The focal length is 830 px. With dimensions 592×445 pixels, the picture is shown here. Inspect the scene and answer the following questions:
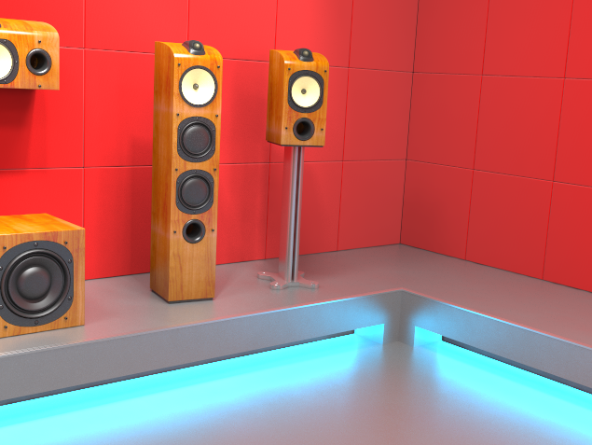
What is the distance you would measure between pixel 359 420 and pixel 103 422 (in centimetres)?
89

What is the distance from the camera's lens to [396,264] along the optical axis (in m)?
4.33

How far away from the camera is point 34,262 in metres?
2.87

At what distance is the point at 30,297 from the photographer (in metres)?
2.88

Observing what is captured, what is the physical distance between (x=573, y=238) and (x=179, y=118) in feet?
6.59

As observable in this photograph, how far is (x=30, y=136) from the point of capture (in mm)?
3410

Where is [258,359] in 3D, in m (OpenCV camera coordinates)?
(-0.16, 0.58, 3.50)

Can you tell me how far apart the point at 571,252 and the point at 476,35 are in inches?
49.2

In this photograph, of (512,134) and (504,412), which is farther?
(512,134)

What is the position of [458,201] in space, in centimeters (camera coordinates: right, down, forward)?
(89, -11, 454)

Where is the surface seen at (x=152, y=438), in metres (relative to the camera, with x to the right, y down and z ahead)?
(-0.47, 0.70, 2.68)

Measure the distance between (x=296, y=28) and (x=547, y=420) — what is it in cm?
226

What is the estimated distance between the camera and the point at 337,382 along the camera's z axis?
328 centimetres

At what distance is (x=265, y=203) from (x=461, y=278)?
1.06 m

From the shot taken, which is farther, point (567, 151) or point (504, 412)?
point (567, 151)

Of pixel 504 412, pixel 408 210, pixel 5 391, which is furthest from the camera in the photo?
pixel 408 210

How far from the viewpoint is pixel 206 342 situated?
3157 millimetres

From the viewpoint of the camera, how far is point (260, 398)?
10.1ft

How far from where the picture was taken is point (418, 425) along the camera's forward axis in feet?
9.49

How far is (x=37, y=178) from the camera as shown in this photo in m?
3.46

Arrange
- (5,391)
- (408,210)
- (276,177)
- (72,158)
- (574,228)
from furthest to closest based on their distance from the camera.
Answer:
(408,210) → (276,177) → (574,228) → (72,158) → (5,391)

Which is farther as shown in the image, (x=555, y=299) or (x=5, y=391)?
(x=555, y=299)

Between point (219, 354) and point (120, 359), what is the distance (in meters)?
0.42
